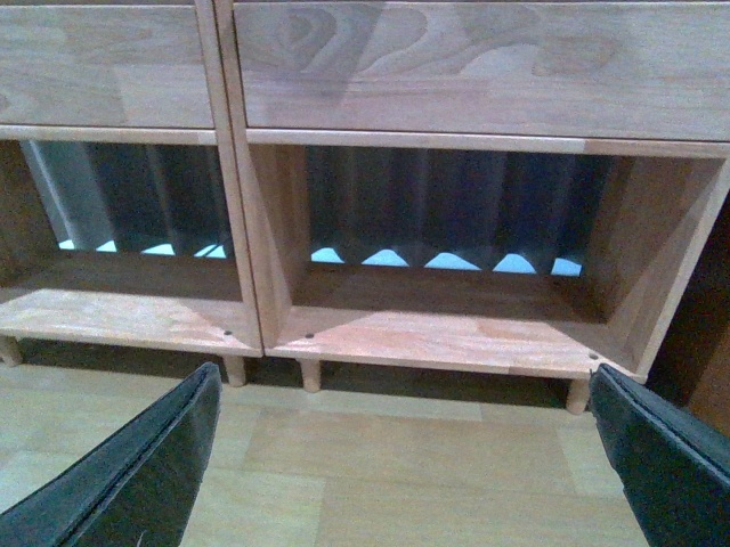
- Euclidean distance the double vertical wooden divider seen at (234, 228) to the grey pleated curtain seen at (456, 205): 18.3 inches.
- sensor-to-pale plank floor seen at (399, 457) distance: 28.8 inches.
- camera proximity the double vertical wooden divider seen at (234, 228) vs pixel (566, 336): The double vertical wooden divider seen at (234, 228).
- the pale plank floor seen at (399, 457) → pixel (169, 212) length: 26.6 inches.
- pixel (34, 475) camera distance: 27.5 inches.
